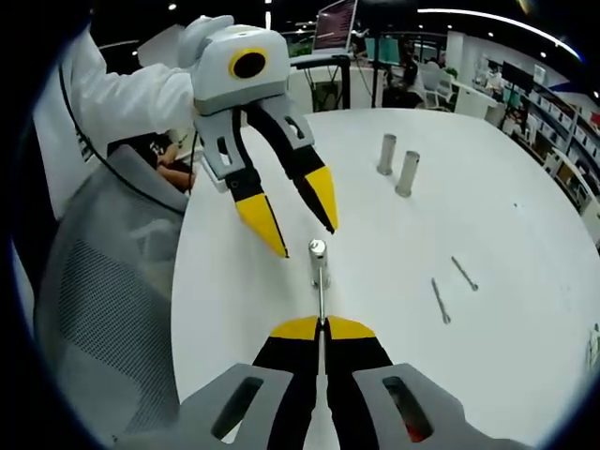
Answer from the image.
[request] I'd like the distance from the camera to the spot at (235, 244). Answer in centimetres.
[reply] 23.0
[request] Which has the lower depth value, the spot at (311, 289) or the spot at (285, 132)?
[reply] spot at (285, 132)
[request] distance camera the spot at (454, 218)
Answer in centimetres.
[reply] 22.9
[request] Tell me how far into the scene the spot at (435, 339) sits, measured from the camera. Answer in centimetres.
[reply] 14.0
